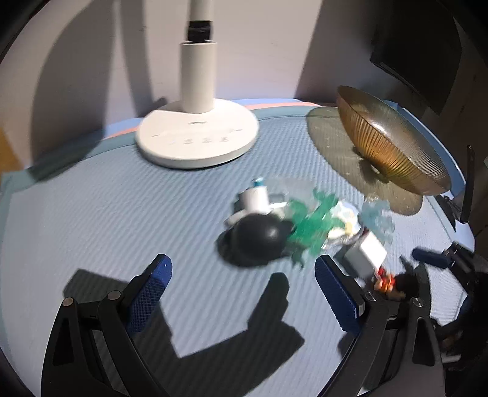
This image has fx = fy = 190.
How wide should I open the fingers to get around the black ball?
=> About 3.7 centimeters across.
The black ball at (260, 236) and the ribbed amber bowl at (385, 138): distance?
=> It comes to 18.4 centimeters.
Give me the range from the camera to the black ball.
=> That's 11.7 centimeters.
